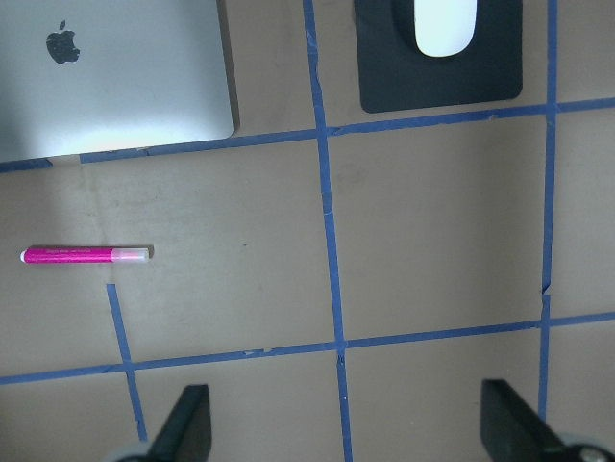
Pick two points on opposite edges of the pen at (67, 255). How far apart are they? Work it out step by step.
Real size ≈ 13.7 cm
Opposite edges: (20, 255), (149, 255)
Size in the image = 149 - 20 = 129 px
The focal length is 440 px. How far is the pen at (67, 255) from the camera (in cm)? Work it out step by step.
Distance = focal length · real size / size in the image = 440 · 13.7 / 129 = 46.7 cm
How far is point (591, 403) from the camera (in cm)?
54.3
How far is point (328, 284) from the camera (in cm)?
49.7
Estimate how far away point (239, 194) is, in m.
0.470
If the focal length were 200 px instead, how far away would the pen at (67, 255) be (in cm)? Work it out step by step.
Distance = focal length · real size / size in the image = 200 · 13.7 / 129 = 21.2 cm
